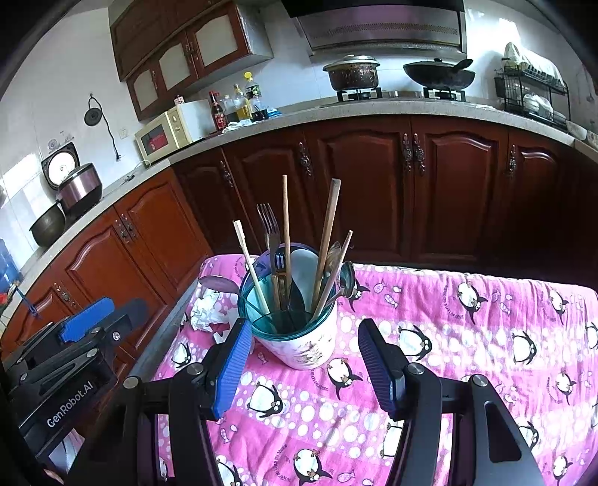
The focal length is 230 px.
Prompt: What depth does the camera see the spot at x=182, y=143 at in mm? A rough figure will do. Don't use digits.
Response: one thousand one hundred forty-nine millimetres

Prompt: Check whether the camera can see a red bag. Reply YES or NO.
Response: NO

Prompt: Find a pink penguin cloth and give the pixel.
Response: x=467, y=336

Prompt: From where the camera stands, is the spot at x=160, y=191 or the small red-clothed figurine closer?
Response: small red-clothed figurine not visible

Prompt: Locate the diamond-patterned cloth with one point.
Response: no diamond-patterned cloth visible

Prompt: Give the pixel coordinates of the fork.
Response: x=269, y=228

